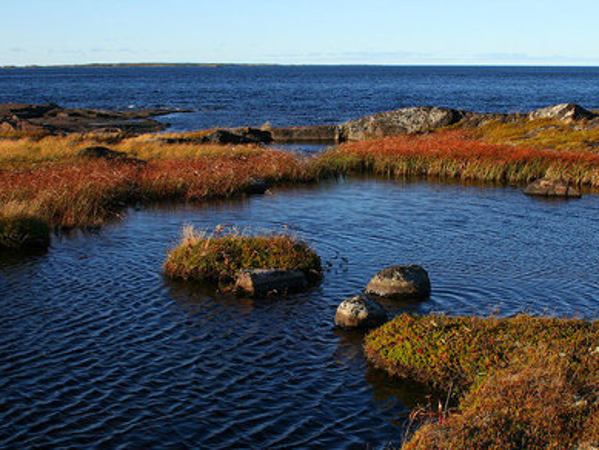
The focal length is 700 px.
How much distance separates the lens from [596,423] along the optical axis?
11.3 meters

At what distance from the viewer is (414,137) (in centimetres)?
6263

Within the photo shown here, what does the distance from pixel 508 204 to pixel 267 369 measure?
26283mm

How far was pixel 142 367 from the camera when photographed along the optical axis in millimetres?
16850

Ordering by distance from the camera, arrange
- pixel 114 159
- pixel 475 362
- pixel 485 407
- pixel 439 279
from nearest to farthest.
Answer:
pixel 485 407, pixel 475 362, pixel 439 279, pixel 114 159

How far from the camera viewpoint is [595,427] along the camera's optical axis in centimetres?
1113

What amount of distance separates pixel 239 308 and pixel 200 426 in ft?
25.2

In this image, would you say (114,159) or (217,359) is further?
(114,159)

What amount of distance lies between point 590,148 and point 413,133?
18988 mm

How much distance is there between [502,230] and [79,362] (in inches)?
851

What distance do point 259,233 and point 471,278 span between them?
9.57 m

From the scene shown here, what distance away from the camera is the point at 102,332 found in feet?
62.8

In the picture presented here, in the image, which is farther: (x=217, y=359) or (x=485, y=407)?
(x=217, y=359)

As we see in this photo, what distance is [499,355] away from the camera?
1558 centimetres

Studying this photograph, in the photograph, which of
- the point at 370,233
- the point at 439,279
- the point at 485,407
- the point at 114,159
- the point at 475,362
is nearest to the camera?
the point at 485,407

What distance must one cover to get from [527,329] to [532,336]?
472 millimetres

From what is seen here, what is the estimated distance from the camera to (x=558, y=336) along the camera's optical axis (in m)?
16.0

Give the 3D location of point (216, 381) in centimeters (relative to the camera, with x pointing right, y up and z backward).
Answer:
(-192, -362, -1611)

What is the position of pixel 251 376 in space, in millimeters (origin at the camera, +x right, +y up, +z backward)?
(-1125, -3594, -16446)

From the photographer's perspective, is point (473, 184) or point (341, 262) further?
point (473, 184)

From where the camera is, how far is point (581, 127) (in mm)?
64413

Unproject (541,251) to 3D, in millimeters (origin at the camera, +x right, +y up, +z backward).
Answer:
(9909, -1108, -28267)

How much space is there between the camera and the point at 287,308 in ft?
70.5
